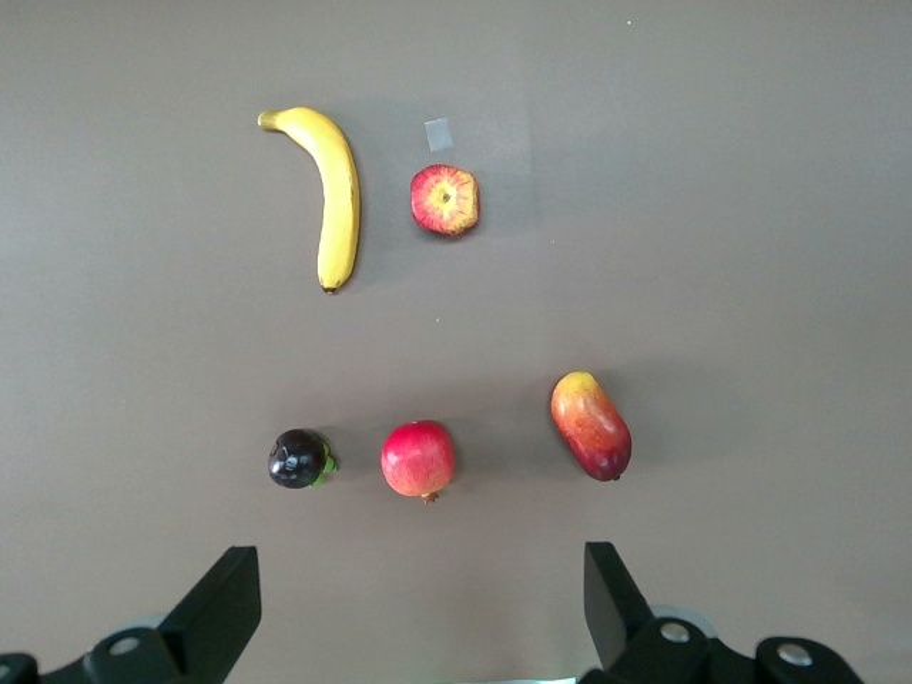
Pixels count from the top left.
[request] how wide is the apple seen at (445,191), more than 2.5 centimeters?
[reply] Yep
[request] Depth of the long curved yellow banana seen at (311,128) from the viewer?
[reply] Roughly 53.8 centimeters
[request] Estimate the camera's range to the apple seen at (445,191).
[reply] Roughly 51.0 centimeters
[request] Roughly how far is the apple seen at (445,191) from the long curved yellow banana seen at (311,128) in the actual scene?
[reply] Roughly 15.2 centimeters
